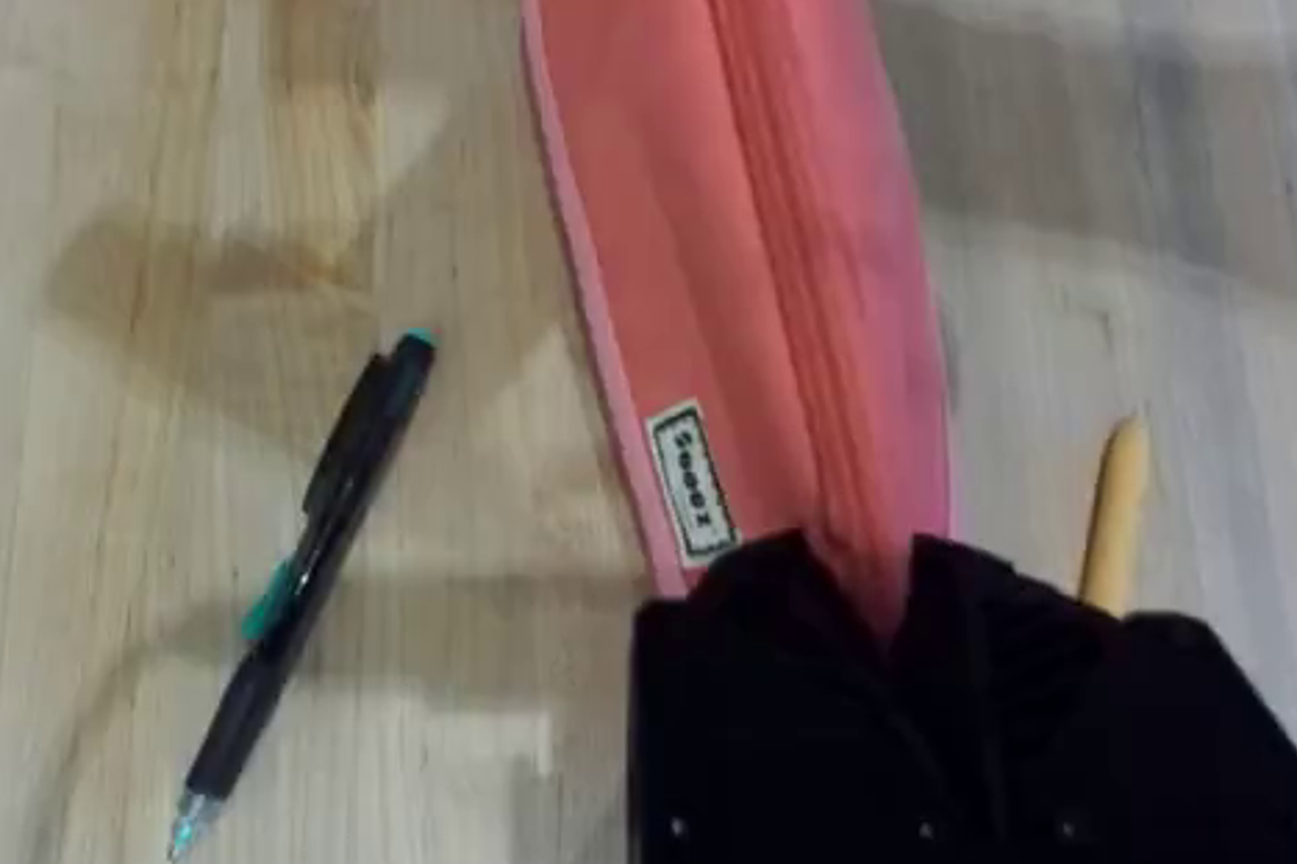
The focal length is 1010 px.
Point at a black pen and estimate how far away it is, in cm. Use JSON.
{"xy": [301, 598], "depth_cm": 26.1}
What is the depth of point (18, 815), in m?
0.251
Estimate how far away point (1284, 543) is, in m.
0.283
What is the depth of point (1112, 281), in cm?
29.7
